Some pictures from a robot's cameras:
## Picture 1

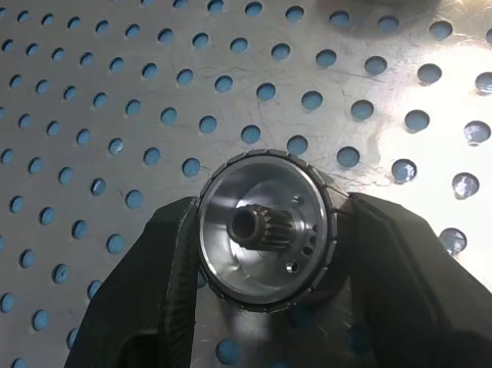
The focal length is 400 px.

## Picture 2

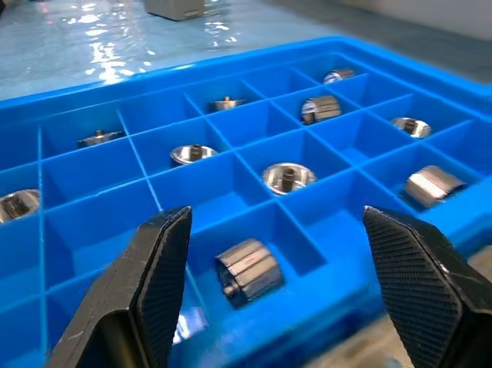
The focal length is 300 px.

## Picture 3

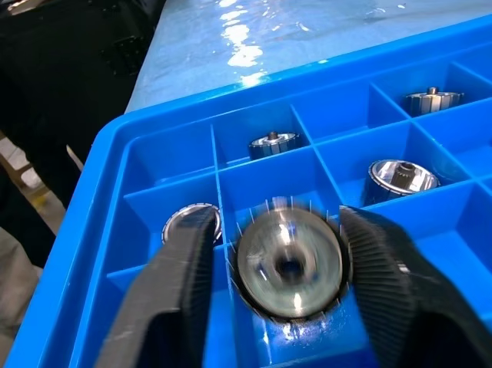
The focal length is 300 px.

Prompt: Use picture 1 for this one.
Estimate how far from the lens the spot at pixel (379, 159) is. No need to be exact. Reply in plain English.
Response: It's roughly 112 mm from the lens.

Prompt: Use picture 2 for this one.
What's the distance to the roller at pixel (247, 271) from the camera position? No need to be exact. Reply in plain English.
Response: Around 136 mm.

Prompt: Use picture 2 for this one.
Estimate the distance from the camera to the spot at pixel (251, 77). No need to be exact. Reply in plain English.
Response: The camera is 280 mm from the spot at pixel (251, 77).

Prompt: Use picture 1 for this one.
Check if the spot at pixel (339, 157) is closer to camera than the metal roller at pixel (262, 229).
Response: no

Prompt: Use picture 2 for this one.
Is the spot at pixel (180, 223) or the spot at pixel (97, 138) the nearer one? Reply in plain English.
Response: That would be the spot at pixel (180, 223).

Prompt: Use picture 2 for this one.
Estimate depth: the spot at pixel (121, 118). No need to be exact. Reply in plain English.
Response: The camera is 225 mm from the spot at pixel (121, 118).

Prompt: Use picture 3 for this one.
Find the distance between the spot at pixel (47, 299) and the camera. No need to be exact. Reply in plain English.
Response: Looks like 112 mm.

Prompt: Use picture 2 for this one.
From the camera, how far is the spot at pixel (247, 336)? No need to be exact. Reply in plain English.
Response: Its depth is about 92 mm.

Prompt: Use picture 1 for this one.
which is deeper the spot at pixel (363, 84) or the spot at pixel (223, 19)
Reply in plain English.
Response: The spot at pixel (223, 19) is the more distant one.

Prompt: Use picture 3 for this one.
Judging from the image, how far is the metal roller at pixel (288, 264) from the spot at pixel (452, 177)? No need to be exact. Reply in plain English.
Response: roughly 105 mm

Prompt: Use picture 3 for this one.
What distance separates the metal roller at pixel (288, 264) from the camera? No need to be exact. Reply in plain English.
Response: Maybe 87 mm.

